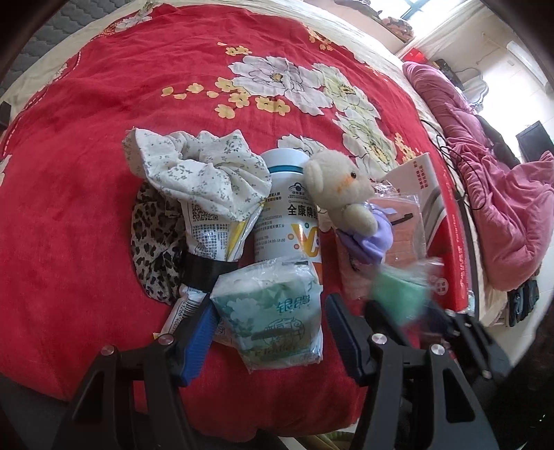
Check the photo: how much farther is the surface at (141, 86) than the surface at (225, 262)? Roughly is fine. Say it as you would aloud. Answer: four centimetres
Going by depth from the camera, is the surface at (271, 62) the nearer one relative to the surface at (287, 412)? (Y/N) Answer: N
Please identify which of the surface at (342, 320) and the surface at (310, 362) is nearest the camera. Answer: the surface at (342, 320)
